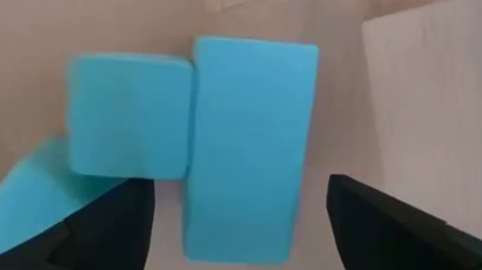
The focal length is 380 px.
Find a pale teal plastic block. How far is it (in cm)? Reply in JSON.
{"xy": [253, 73], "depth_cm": 8.9}
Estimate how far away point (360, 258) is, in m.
0.087
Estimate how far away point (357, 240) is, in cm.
8.8
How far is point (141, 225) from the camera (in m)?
0.093
